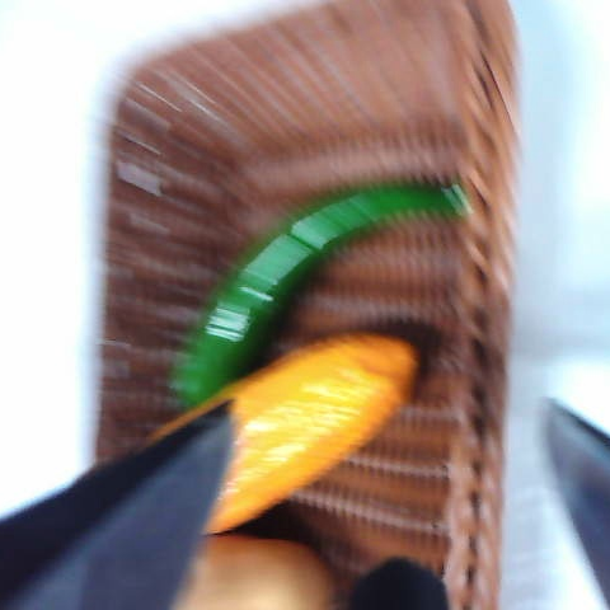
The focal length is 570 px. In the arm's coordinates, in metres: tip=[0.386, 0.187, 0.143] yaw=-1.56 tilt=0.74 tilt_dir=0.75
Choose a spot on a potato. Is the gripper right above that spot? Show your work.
Potato: at (259, 576)
Where the gripper would land: (394, 440)
Error right in the picture ≈ 0.025 m, ignoring height (the point only appears left of the landing spot because of the viewpoint)
Error up in the picture ≈ -0.006 m
Picture right, in the arm's axes = (cos(yaw), sin(yaw)) = (cos(-1.56), sin(-1.56)) = (0.011, -1.000)
Picture up, in the arm's axes = (-sin(yaw), cos(yaw)) = (1.000, 0.011)
Move = error right × picture right + error up × picture up = 0.025 × (0.011, -1.000) + (-0.006) × (1.000, 0.011) = (-0.006, -0.025) m
New position = tip + move = (0.386, 0.187) + (-0.006, -0.025) = (0.380, 0.162) m
Distance to move = √((-0.006)² + (-0.025)²) = 0.026 m
Lined up (within 0.02 m)? 0.026 ≥ 0.02, so no
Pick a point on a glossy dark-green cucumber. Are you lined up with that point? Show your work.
Glossy dark-green cucumber: at (292, 272)
Where the gripper would land: (394, 440)
Error right in the picture ≈ -0.087 m
Error up in the picture ≈ 0.058 m
Picture right, in the arm's axes = (cos(yaw), sin(yaw)) = (cos(-1.56), sin(-1.56)) = (0.011, -1.000)
Picture up, in the arm's axes = (-sin(yaw), cos(yaw)) = (1.000, 0.011)
Move = error right × picture right + error up × picture up = -0.087 × (0.011, -1.000) + 0.058 × (1.000, 0.011) = (0.057, 0.088) m
New position = tip + move = (0.386, 0.187) + (0.057, 0.088) = (0.443, 0.275) m
Distance to move = √(0.057² + 0.088²) = 0.105 m
Lined up (within 0.02 m)? 0.105 ≥ 0.02, so no
